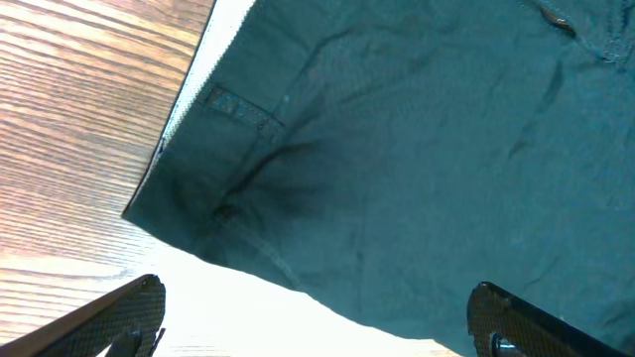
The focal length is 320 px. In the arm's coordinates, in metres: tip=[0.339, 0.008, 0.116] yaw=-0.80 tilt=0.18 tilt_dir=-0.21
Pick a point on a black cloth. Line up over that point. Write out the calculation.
Black cloth: at (395, 165)
Going straight down, the gripper lands at: (289, 165)
Gap right in the image ≈ 0.072 m
Gap up in the image ≈ -0.002 m
Image right, in the arm's axes = (cos(yaw), sin(yaw)) = (cos(-0.80), sin(-0.80)) = (0.697, -0.717)
Image up, in the arm's axes = (-sin(yaw), cos(yaw)) = (0.717, 0.697)
Move = gap right × image right + gap up × image up = 0.072 × (0.697, -0.717) + (-0.002) × (0.717, 0.697) = (0.049, -0.053) m
New position = tip + move = (0.339, 0.008) + (0.049, -0.053) = (0.388, -0.045) m
Length of the move = √(0.049² + (-0.053)²) = 0.072 m
Lined up before the move (within 0.02 m)? 0.072 ≥ 0.02, so no
